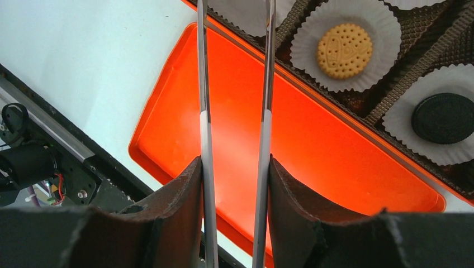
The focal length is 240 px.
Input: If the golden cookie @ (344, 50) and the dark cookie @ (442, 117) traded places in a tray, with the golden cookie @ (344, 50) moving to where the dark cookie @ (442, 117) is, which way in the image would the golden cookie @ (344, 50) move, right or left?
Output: Right.
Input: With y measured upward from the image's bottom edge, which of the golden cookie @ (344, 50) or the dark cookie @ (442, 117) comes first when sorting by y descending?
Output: The golden cookie.
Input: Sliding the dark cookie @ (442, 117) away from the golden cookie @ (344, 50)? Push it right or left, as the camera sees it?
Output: Right.
